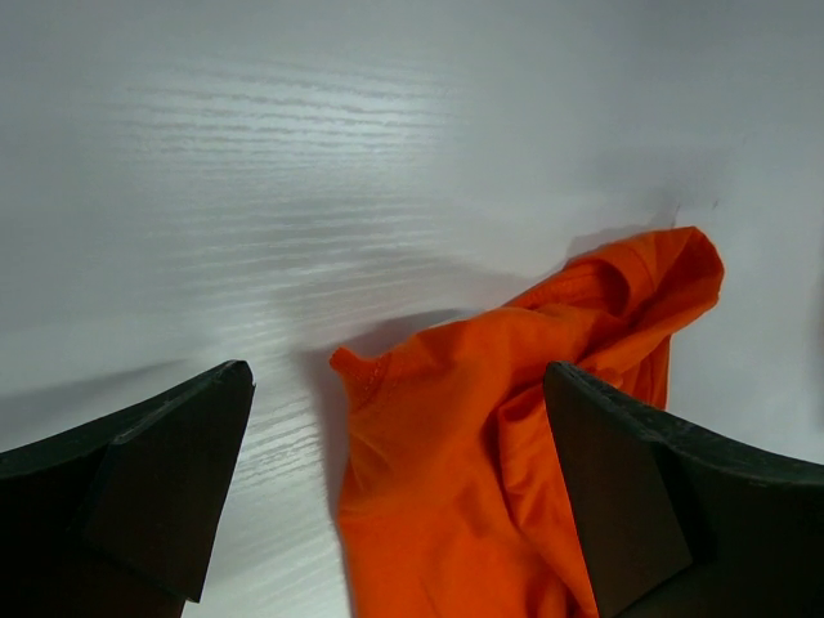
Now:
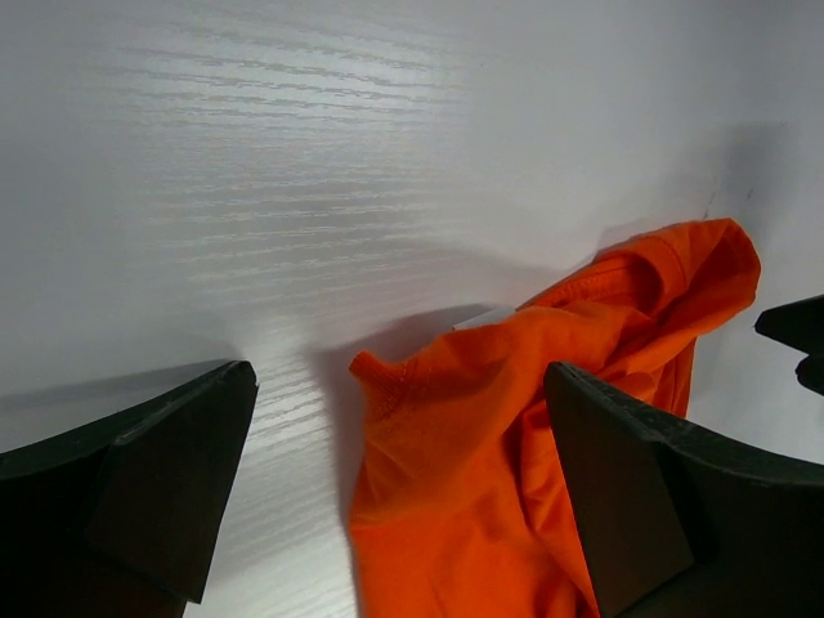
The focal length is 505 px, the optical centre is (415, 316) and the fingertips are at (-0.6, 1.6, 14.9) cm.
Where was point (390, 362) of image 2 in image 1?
[365, 356]
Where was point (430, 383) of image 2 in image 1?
[404, 375]
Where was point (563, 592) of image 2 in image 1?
[552, 591]
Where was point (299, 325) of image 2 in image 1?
[283, 327]
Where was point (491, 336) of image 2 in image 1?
[460, 334]
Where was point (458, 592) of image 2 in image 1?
[448, 589]
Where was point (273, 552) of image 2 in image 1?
[265, 546]
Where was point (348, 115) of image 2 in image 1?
[325, 139]
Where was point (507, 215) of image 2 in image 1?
[478, 226]
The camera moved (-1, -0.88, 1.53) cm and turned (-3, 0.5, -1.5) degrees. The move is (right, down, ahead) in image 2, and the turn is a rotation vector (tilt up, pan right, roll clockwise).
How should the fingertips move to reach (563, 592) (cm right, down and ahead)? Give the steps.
In image 1: (552, 591)
Lens distortion: small
Without the rotation = (552, 591) rotated by (3, -0.5, 1.5) degrees = (537, 560)
Shift in y = 560 - 592 = -32 px
Pixels from centre = 560 - 316 = 244 px
Depth = (focal length · move down - pixels from centre · move ahead) / shift = (505 · (-0.88) - 244 · 1.53) / (-32) = (-444.4 - 373.32) / (-32) = -817.72 / (-32) = 25.6 cm
Right of the camera ≈ 7.5 cm
Down from the camera ≈ 14.2 cm
Offset = (right, down, depth) - fingertips = (7.5, 14.2, 25.6) - (-0.6, 1.6, 14.9) = (8.1, 12.6, 10.7) cm
Between the fingers? no
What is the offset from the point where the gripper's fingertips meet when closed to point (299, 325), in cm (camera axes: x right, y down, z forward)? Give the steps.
In image 1: (283, 327)
Lens distortion: small
Without the rotation = (283, 327) rotated by (3, -0.5, 1.5) degrees = (278, 297)
Shift in y = 297 - 325 = -28 px
Pixels from centre = 297 - 316 = -19 px
Depth = (focal length · move down - pixels from centre · move ahead) / shift = (505 · (-0.88) - (-19) · 1.53) / (-28) = (-444.4 - (-29.07)) / (-28) = -415.33 / (-28) = 14.8 cm
Right of the camera = (x - centre x) · depth / focal length = (299 - 415) · 14.8 / 505 = -3.4 cm
Down from the camera = (y - centre y) · depth / focal length = (325 - 316) · 14.8 / 505 = 0.3 cm
Offset = (right, down, depth) - fingertips = (-3.4, 0.3, 14.8) - (-0.6, 1.6, 14.9) = (-2.8, -1.3, -0.1) cm
Between the fingers? maybe
